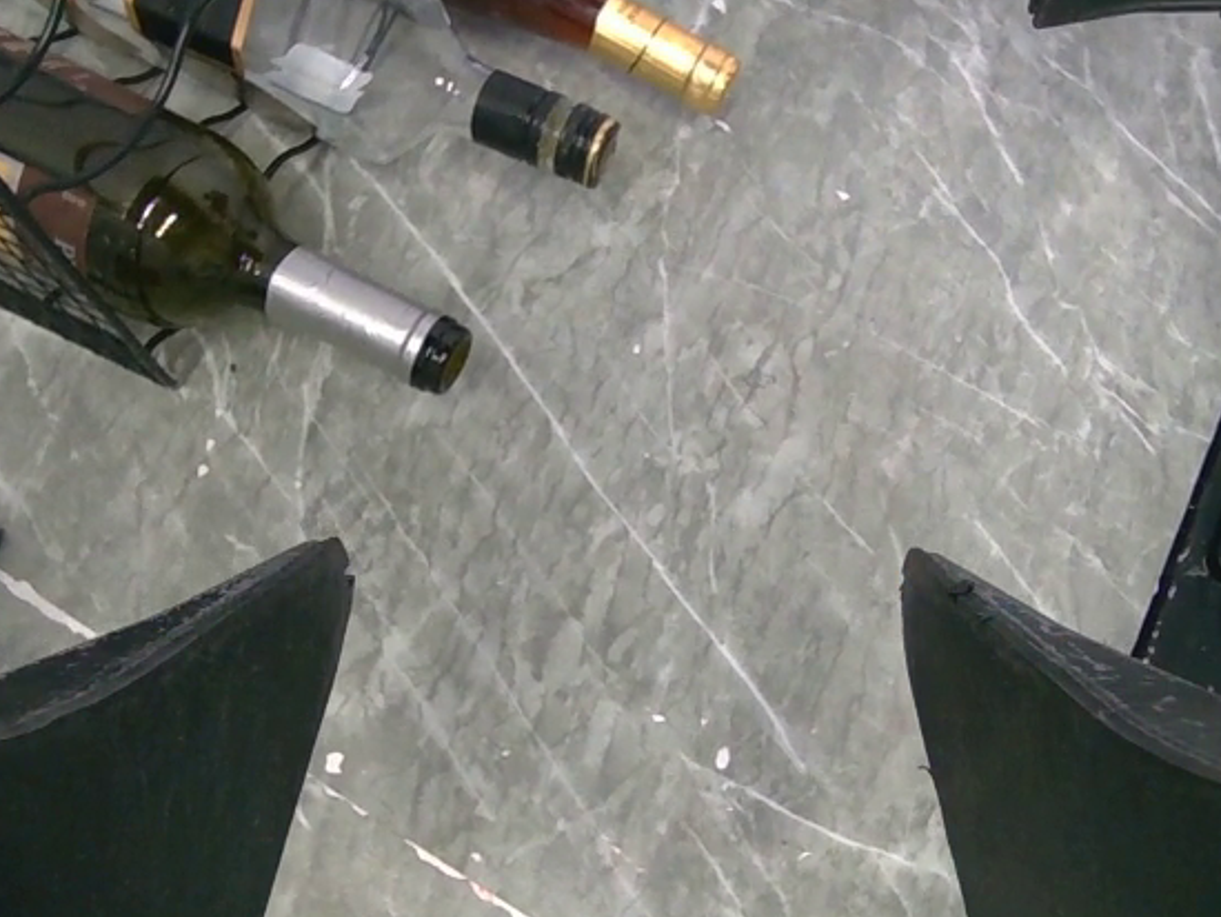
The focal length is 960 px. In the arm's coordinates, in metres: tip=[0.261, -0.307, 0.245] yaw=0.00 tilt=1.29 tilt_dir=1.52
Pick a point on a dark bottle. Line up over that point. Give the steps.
Dark bottle: at (163, 229)
Spot straight below the gripper: (539, 735)
Error right in the picture ≈ -0.141 m
Error up in the picture ≈ 0.153 m
Picture right, in the arm's axes = (cos(yaw), sin(yaw)) = (cos(0.00), sin(0.00)) = (1.000, 0.000)
Picture up, in the arm's axes = (-sin(yaw), cos(yaw)) = (0.000, 1.000)
Move = error right · picture right + error up · picture up = -0.141 · (1.000, 0.000) + 0.153 · (0.000, 1.000) = (-0.141, 0.153) m
New position = tip + move = (0.261, -0.307) + (-0.141, 0.153) = (0.120, -0.154) m
Distance to move = √((-0.141)² + 0.153²) = 0.208 m
Already lined up (within 0.02 m)? 0.208 ≥ 0.02, so no
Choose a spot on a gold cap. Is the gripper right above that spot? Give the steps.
Gold cap: at (647, 45)
Spot straight below the gripper: (539, 735)
Error right in the picture ≈ 0.026 m
Error up in the picture ≈ 0.283 m
Picture right, in the arm's axes = (cos(yaw), sin(yaw)) = (cos(0.00), sin(0.00)) = (1.000, 0.000)
Picture up, in the arm's axes = (-sin(yaw), cos(yaw)) = (0.000, 1.000)
Move = error right · picture right + error up · picture up = 0.026 · (1.000, 0.000) + 0.283 · (0.000, 1.000) = (0.026, 0.283) m
New position = tip + move = (0.261, -0.307) + (0.026, 0.283) = (0.287, -0.024) m
Distance to move = √(0.026² + 0.283²) = 0.284 m
Lined up (within 0.02 m)? 0.284 ≥ 0.02, so no
